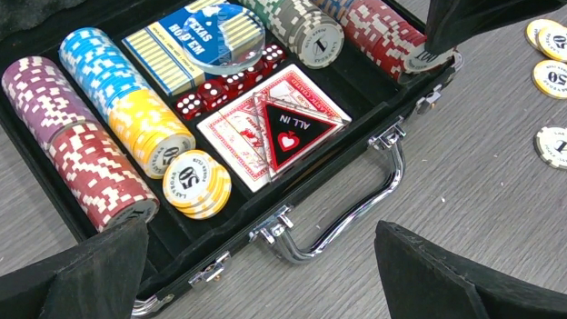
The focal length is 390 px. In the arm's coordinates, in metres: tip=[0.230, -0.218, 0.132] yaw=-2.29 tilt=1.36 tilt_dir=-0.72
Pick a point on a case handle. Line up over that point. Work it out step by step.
Case handle: pixel (271, 230)
Where the gripper would land: (257, 294)
Error right in the image ≈ 0.008 m
Error up in the image ≈ 0.031 m
Image right, in the arm's axes = (cos(yaw), sin(yaw)) = (cos(-2.29), sin(-2.29)) = (-0.659, -0.752)
Image up, in the arm's axes = (-sin(yaw), cos(yaw)) = (0.752, -0.659)
Move = error right × image right + error up × image up = 0.008 × (-0.659, -0.752) + 0.031 × (0.752, -0.659) = (0.018, -0.026) m
Target = tip + move = (0.230, -0.218) + (0.018, -0.026) = (0.248, -0.244) m
Distance to move = √(0.018² + (-0.026)²) = 0.032 m
Lined up before the move (within 0.02 m)? 0.032 ≥ 0.02, so no
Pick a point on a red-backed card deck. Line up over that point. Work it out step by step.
Red-backed card deck: pixel (260, 153)
Where the gripper would land: (257, 294)
Error right in the image ≈ 0.001 m
Error up in the image ≈ 0.087 m
Image right, in the arm's axes = (cos(yaw), sin(yaw)) = (cos(-2.29), sin(-2.29)) = (-0.659, -0.752)
Image up, in the arm's axes = (-sin(yaw), cos(yaw)) = (0.752, -0.659)
Move = error right × image right + error up × image up = 0.001 × (-0.659, -0.752) + 0.087 × (0.752, -0.659) = (0.065, -0.058) m
Target = tip + move = (0.230, -0.218) + (0.065, -0.058) = (0.295, -0.276) m
Distance to move = √(0.065² + (-0.058)²) = 0.087 m
Lined up before the move (within 0.02 m)? 0.087 ≥ 0.02, so no
